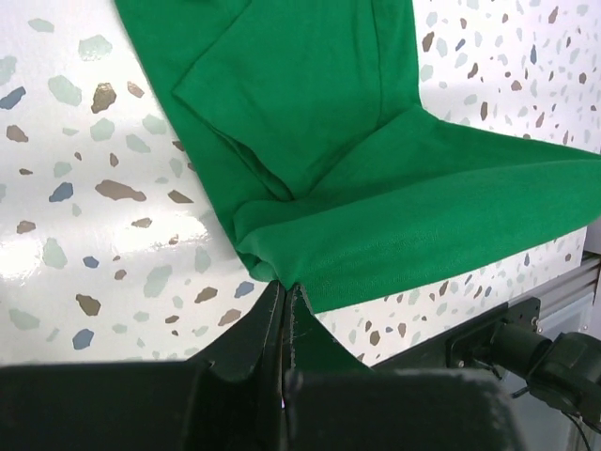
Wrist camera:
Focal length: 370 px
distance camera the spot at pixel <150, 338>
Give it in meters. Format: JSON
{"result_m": 0.279}
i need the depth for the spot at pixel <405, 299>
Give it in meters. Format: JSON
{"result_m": 0.414}
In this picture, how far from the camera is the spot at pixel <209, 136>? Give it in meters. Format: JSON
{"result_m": 0.260}
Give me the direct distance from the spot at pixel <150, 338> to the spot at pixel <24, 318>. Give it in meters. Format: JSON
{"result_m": 0.081}
